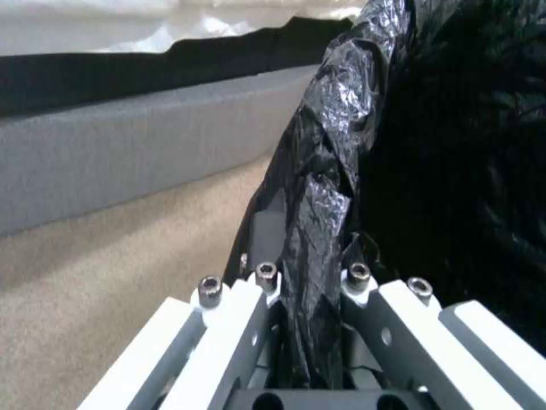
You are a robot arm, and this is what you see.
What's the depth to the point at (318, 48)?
Approximately 756mm.
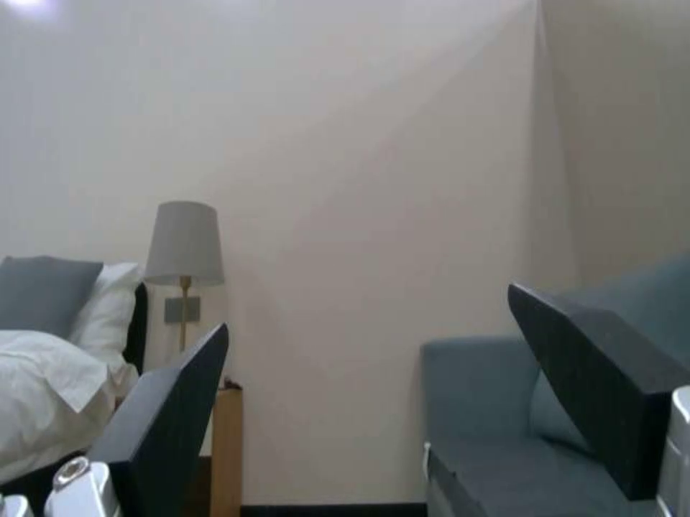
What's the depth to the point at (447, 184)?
Approximately 1683mm.
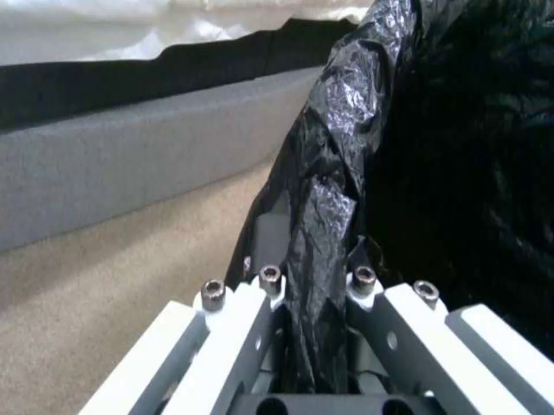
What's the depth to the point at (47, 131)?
Approximately 328mm.
